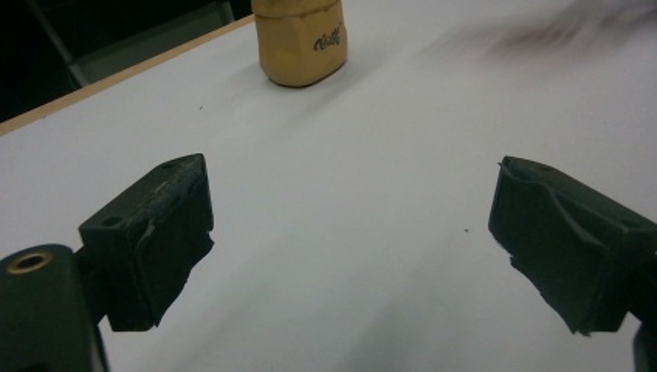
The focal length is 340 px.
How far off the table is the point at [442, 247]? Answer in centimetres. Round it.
0 cm

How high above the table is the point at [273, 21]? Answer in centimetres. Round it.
6 cm

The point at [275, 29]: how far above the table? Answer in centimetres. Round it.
5 cm

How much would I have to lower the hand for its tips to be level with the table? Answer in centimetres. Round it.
6 cm

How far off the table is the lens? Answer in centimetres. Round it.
14 cm

